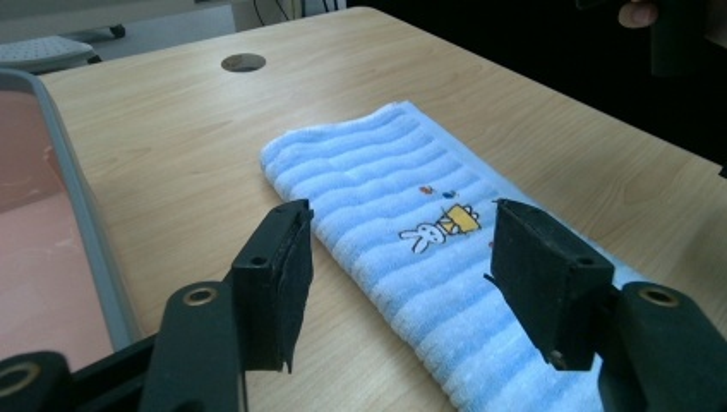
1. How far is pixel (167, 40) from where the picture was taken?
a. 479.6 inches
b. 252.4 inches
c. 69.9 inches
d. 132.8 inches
c.
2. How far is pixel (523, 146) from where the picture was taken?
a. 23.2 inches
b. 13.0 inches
b.
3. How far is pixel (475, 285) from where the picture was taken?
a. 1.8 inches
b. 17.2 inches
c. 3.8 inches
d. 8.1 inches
d.
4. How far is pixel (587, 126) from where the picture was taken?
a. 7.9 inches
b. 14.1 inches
b.
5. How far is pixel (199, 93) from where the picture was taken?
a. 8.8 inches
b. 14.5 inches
b.
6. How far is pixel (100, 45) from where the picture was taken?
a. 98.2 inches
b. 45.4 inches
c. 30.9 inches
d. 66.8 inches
d.
